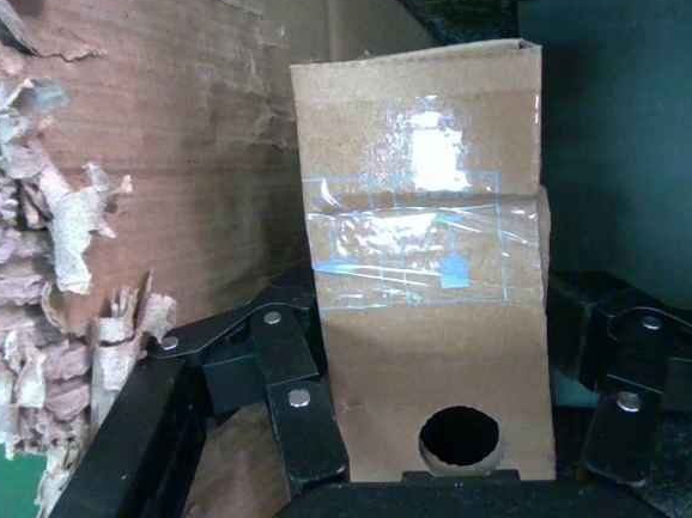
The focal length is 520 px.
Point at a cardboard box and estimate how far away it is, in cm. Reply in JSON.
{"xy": [424, 255], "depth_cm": 12.0}
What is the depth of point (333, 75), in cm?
11.6
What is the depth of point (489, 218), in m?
0.117
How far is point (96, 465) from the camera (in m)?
0.081
